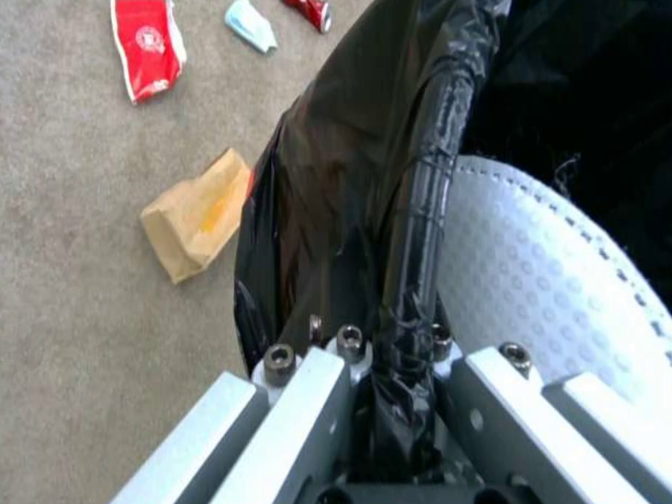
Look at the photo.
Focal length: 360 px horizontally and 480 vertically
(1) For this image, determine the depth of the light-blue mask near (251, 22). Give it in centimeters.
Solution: 76.0 centimeters
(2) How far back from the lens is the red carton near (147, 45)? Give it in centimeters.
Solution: 58.2 centimeters
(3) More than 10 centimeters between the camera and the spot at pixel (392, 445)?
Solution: No
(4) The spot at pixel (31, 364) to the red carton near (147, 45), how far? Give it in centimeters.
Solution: 39.2 centimeters
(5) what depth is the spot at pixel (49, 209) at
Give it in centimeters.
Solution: 46.4 centimeters
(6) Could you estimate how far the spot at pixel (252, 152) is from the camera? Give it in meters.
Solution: 0.660 meters
